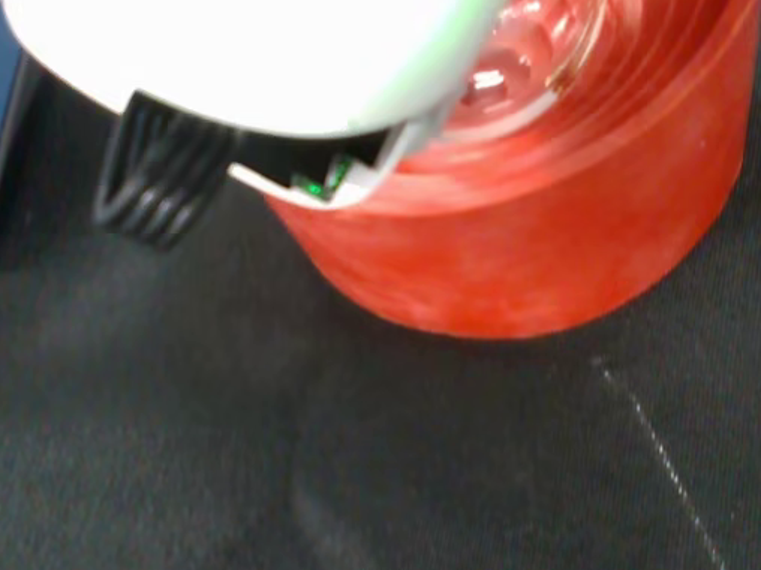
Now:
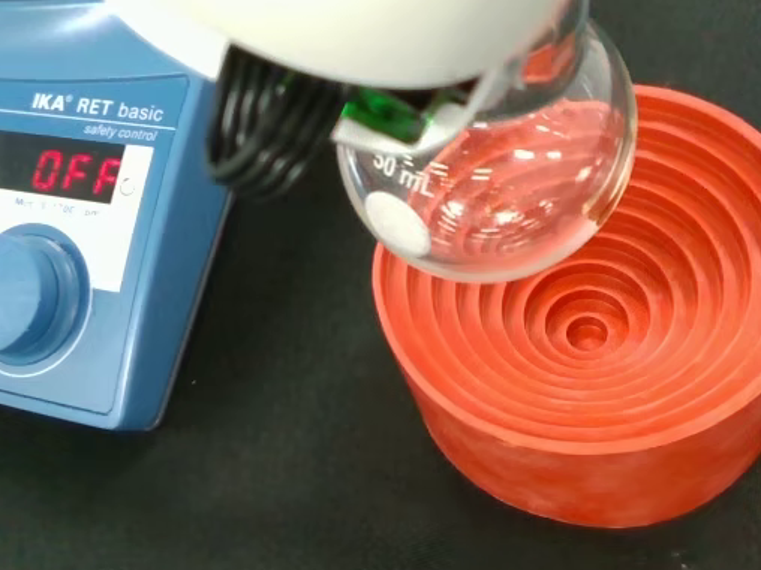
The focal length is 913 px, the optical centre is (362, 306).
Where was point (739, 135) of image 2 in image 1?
out of view
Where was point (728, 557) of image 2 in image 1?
[664, 358]
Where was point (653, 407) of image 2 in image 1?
[539, 149]
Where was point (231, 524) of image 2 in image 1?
[62, 373]
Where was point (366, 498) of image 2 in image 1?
[221, 329]
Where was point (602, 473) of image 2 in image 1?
[473, 244]
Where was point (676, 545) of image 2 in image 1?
[597, 350]
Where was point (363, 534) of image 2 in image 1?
[217, 372]
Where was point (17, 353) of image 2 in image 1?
out of view
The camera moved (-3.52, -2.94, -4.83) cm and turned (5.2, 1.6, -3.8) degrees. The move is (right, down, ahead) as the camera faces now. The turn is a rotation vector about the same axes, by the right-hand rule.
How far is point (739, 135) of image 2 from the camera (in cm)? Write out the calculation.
Match in image 1: out of view, so can't triangulate
Depth ≈ 20.2 cm
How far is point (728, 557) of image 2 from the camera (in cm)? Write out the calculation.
Match in image 1: (664, 358)
Lens distortion: small
Without the rotation = (664, 358) rotated by (-5.2, -1.6, 3.8) degrees = (632, 460)
Parallax in y = 460 − 557 = -97 px
Pixels from centre = 460 − 306 = 154 px
Depth = (focal length × move down − pixels from centre × move ahead) / parallax = (913 × (-2.94) − 154 × (-4.83)) / (-97) = (-2684.22 − (-743.82)) / (-97) = -1940.4 / (-97) = 20.0 cm
